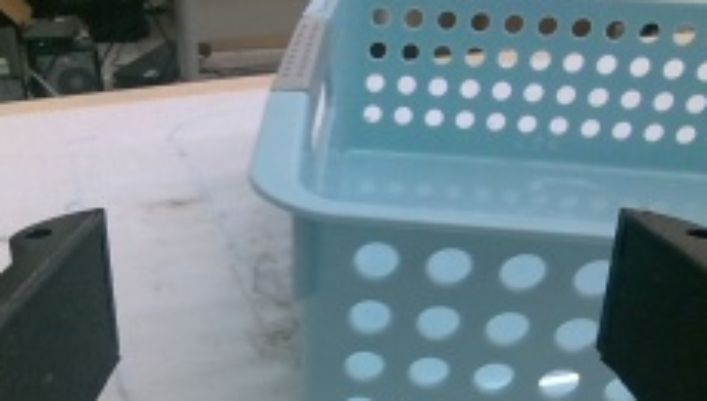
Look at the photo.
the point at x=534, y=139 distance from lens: 0.342 m
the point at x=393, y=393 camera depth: 0.167 m
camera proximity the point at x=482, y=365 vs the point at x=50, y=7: the point at x=482, y=365
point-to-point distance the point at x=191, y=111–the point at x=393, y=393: 0.260 m
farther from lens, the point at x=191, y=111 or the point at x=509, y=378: the point at x=191, y=111
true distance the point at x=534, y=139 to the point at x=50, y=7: 2.596 m
